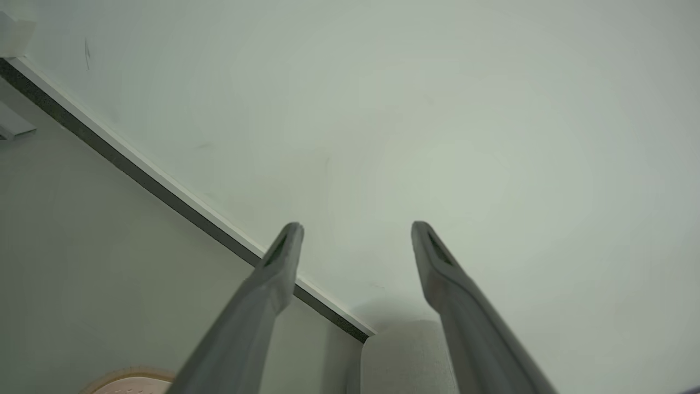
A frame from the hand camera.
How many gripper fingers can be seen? Two
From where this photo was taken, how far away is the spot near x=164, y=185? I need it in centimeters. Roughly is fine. 62cm
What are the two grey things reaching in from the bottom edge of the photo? Gripper fingers
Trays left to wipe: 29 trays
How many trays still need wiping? There are 29 trays left to wipe.
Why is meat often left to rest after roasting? Resting lets the juices settle so the meat stays moist when it is cut.
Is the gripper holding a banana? No, there is no banana in the gripper.
